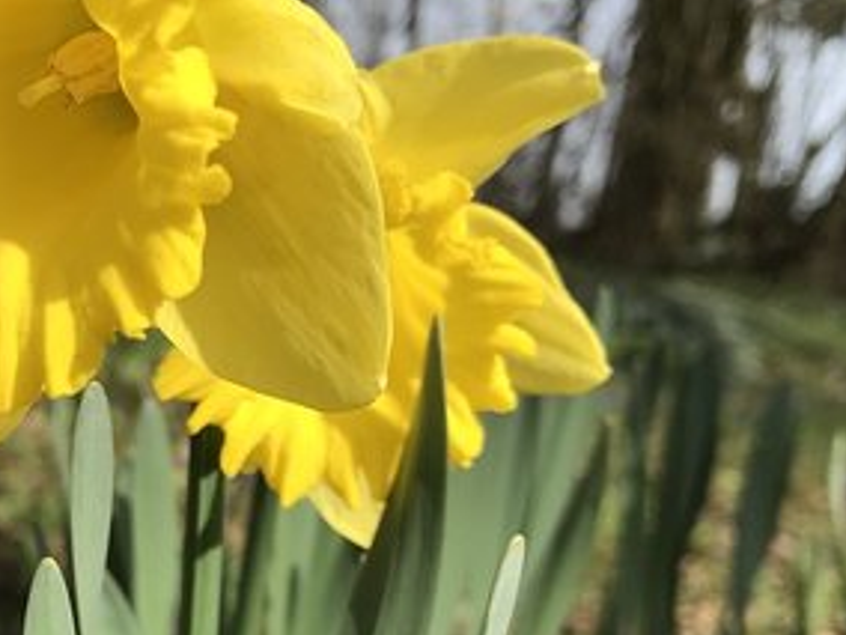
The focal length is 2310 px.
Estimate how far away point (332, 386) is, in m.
0.339
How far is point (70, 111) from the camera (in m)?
0.364
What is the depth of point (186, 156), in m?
0.329
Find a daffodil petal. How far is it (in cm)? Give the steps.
Position in the image: (293, 266)
Endpoints: (290, 108), (293, 400)
Size in pixels = √((293 - 290)² + (400 - 108)²) = 292 px
Real size ≈ 4.3 cm
Depth = focal length · real size / size in pixels = 2310 · 4.3 / 292 = 34.0 cm
